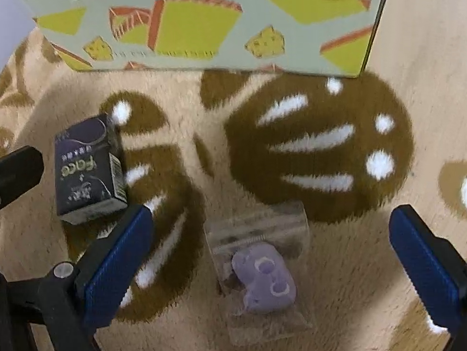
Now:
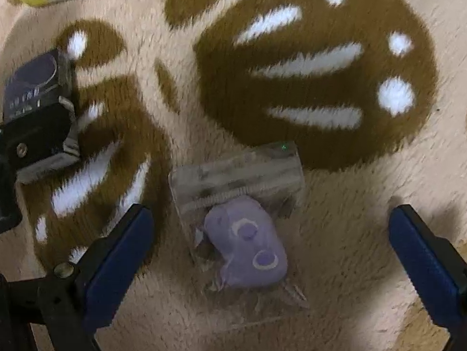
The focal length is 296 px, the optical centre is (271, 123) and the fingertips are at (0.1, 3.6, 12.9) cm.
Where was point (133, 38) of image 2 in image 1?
[174, 113]
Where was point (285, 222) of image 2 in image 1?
[294, 261]
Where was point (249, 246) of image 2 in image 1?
[267, 278]
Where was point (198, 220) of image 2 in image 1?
[227, 259]
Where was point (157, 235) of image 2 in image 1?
[189, 271]
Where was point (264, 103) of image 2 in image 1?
[279, 172]
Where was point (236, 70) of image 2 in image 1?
[257, 145]
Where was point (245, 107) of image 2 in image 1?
[264, 174]
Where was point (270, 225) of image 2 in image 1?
[283, 264]
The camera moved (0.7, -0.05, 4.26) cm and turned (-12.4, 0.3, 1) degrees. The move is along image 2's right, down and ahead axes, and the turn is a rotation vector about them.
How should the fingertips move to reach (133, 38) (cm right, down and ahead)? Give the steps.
Same point in image 1: (174, 113)
Lens distortion: too large to triangulate
Estimated depth ≈ 14.2 cm
Right of the camera ≈ -7.4 cm
Down from the camera ≈ -4.6 cm
From the fingertips = (right, down, depth) − fingertips = (-7.4, -4.6, 14.2) − (0.1, 3.6, 12.9) = (-7.5, -8.2, 1.3) cm
Would closing now pinch that exact spot? no
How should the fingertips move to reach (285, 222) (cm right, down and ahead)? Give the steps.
Same point in image 1: (294, 261)
Lens distortion: too large to triangulate
Estimated depth ≈ 12.0 cm
Right of the camera = (x − centre x) × depth ÷ focal length = (285 − 271) × 12.0 ÷ 296 = 0.6 cm
Down from the camera = (y − centre y) × depth ÷ focal length = (222 − 123) × 12.0 ÷ 296 = 4.0 cm
From the fingertips = (right, down, depth) − fingertips = (0.6, 4.0, 12.0) − (0.1, 3.6, 12.9) = (0.5, 0.4, -0.9) cm
Would closing now pinch that exact spot? yes
